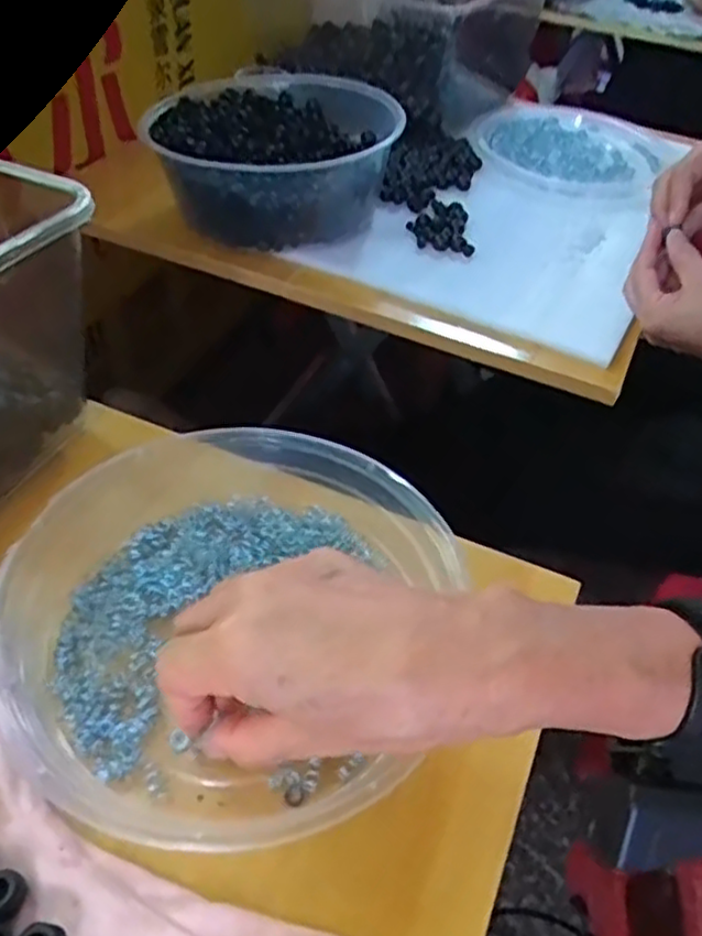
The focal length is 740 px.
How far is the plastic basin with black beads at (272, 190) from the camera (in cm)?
71.2
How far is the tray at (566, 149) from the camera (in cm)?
89.0
